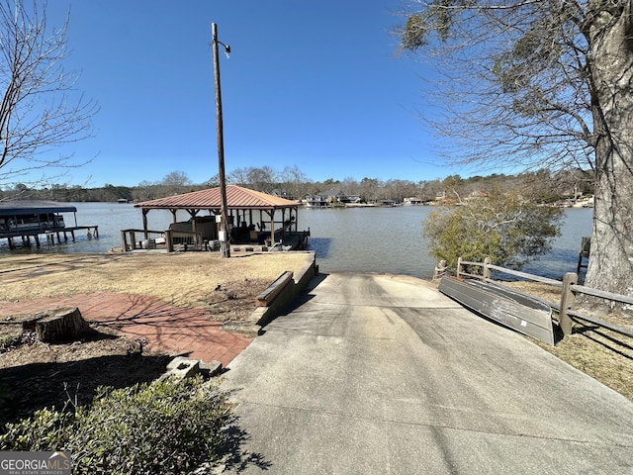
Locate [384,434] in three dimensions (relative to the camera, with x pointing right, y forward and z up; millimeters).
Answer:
(568, 2373, -1653)

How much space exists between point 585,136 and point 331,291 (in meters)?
6.55

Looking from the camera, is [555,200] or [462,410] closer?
[462,410]

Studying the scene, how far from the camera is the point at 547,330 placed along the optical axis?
438 cm

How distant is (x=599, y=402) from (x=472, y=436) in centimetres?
173

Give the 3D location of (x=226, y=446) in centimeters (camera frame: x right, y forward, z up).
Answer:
(-70, 220, -162)

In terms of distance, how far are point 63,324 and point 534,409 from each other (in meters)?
5.52

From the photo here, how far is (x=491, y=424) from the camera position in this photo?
2543 mm

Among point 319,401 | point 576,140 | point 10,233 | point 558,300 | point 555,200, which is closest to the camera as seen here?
point 319,401

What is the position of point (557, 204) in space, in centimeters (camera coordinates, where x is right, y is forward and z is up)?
(905, 1065, 125)

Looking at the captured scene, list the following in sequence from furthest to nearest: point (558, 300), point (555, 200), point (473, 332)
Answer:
point (555, 200), point (558, 300), point (473, 332)

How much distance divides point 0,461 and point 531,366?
16.0 ft

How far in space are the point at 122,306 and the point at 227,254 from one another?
634 cm

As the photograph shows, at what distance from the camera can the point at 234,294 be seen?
6426mm

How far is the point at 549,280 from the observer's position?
510cm

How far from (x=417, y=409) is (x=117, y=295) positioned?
6.69m

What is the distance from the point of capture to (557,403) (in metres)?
2.90

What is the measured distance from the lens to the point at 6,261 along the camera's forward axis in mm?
11352

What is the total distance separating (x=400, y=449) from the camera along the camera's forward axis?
7.29ft

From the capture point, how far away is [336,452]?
7.14 feet

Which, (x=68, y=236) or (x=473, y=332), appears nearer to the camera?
(x=473, y=332)

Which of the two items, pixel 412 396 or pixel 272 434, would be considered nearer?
pixel 272 434

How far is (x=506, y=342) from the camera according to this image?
4359mm
